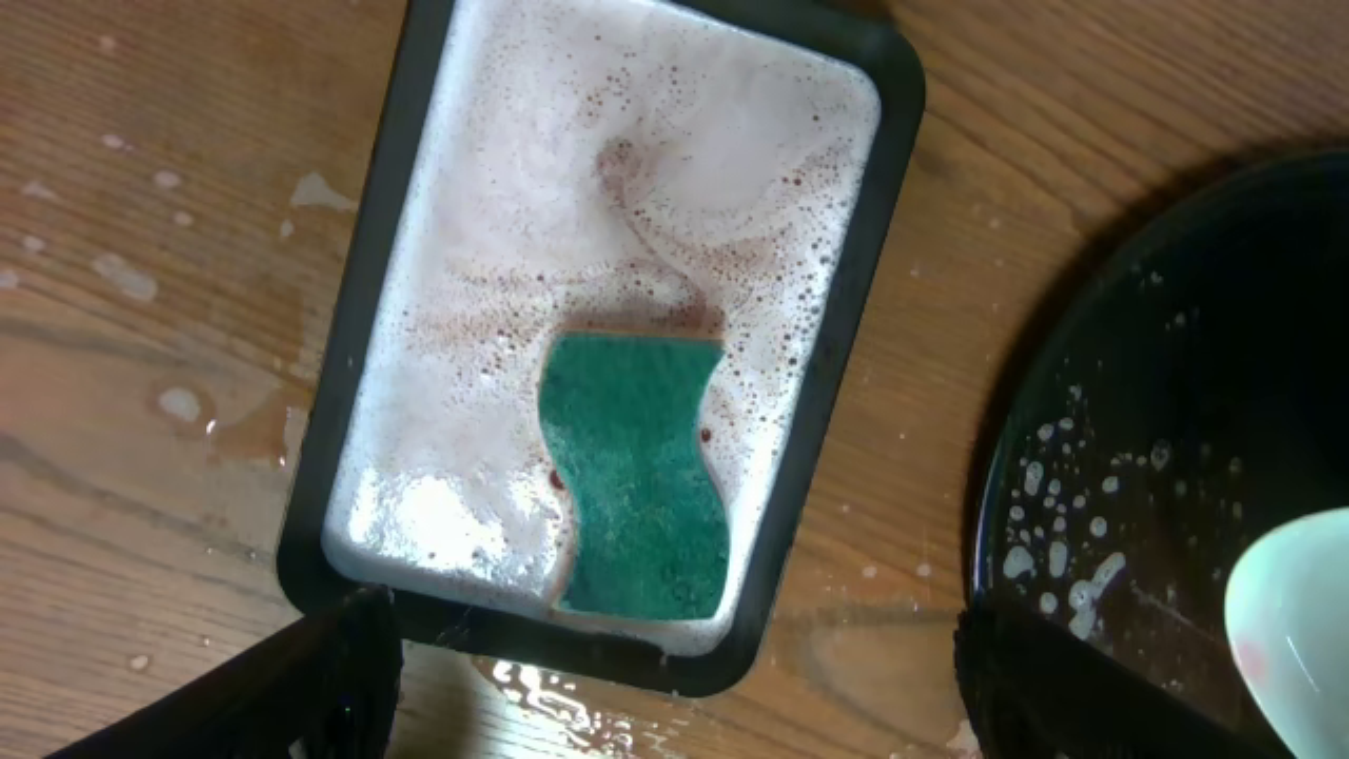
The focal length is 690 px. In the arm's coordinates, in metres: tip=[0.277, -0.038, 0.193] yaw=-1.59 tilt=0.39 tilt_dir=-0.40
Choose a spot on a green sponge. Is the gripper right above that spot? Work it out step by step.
Green sponge: at (624, 380)
Spot straight below the gripper: (609, 421)
Error right in the image ≈ 0.006 m
Error up in the image ≈ 0.016 m
Image right, in the arm's axes = (cos(yaw), sin(yaw)) = (cos(-1.59), sin(-1.59)) = (-0.019, -1.000)
Image up, in the arm's axes = (-sin(yaw), cos(yaw)) = (1.000, -0.019)
Move = error right × image right + error up × image up = 0.006 × (-0.019, -1.000) + 0.016 × (1.000, -0.019) = (0.016, -0.006) m
Target = tip + move = (0.277, -0.038) + (0.016, -0.006) = (0.293, -0.044) m
Length of the move = √(0.016² + (-0.006)²) = 0.017 m
Lined up (within 0.02 m)? 0.017 < 0.02, so yes
